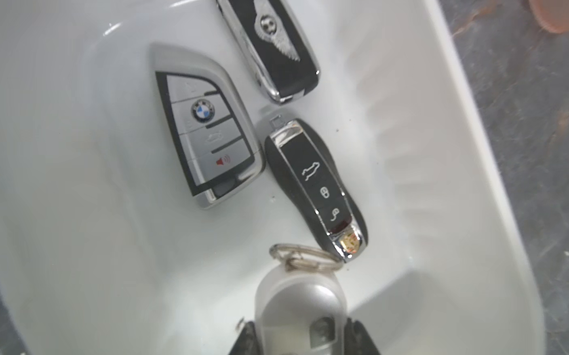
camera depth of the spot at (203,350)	14 cm
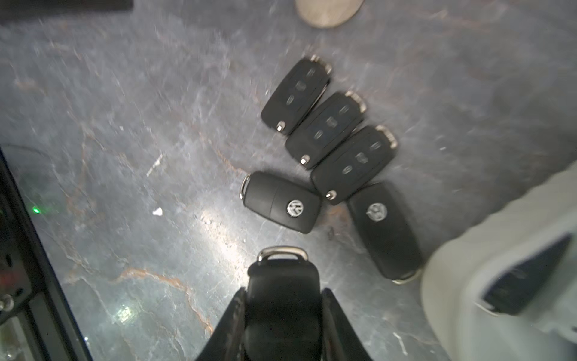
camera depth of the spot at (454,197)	15 cm
